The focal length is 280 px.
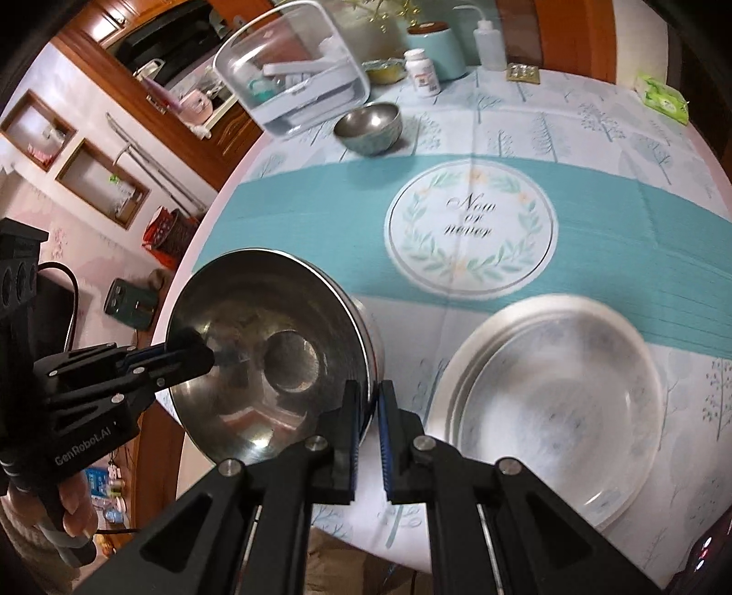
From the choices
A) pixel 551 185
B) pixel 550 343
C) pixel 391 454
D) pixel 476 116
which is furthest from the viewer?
pixel 476 116

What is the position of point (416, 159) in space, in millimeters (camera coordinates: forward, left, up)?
(348, -70, 221)

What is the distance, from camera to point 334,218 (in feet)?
1.186

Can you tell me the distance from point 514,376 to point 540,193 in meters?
0.219

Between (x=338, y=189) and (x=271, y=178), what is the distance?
0.190 metres

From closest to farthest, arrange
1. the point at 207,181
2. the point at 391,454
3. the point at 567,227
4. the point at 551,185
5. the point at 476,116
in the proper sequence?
the point at 391,454 → the point at 567,227 → the point at 551,185 → the point at 476,116 → the point at 207,181

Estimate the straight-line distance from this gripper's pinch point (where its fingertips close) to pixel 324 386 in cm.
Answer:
3.5

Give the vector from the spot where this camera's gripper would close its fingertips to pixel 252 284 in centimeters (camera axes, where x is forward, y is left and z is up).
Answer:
(1.2, 6.3, 5.3)

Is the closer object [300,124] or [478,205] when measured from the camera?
[478,205]

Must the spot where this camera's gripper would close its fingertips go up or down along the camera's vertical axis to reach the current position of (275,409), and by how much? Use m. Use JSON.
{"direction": "down", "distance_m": 0.020}

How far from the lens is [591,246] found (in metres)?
0.217

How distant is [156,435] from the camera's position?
113.1 cm

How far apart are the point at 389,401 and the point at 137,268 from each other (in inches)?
68.61

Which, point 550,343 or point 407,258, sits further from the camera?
point 407,258

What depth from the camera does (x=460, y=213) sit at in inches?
11.43

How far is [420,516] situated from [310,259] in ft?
1.037

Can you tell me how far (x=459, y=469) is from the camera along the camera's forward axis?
0.210ft

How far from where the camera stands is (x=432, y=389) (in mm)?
239

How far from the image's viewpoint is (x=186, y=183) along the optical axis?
1175 millimetres

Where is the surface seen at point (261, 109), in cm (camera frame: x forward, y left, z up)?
(42.5, 21.6, 41.9)

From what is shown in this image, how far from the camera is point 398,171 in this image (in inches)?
13.83

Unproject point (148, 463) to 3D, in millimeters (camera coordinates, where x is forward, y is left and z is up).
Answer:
(1050, 1231, -837)

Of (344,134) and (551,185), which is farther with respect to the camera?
(344,134)

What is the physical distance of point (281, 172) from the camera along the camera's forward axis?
1.537 feet

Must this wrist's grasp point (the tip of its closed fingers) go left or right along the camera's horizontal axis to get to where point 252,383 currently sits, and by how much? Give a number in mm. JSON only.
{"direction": "left", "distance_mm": 71}

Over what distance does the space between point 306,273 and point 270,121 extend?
0.543m

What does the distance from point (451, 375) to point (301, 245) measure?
0.260 metres
